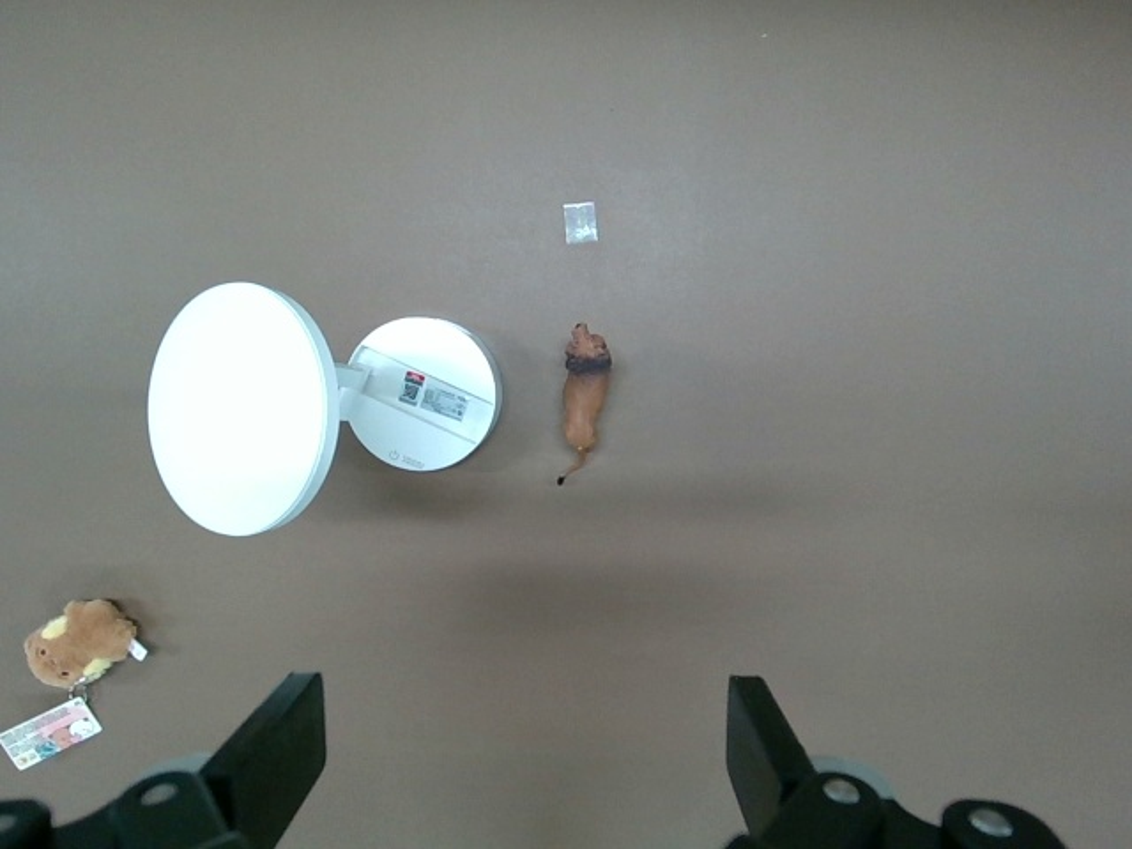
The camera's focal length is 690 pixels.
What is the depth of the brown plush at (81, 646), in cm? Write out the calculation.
Actual size ≈ 5.8 cm
Endpoints: (59, 618), (103, 673)
Apparent size = √((103 − 59)² + (673 − 618)²) = 70 px
Distance = focal length × actual size ÷ apparent size = 690 × 5.8 ÷ 70 = 57.2 cm
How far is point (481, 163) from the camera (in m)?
0.524
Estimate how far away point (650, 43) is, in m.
0.508
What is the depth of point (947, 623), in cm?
55.8
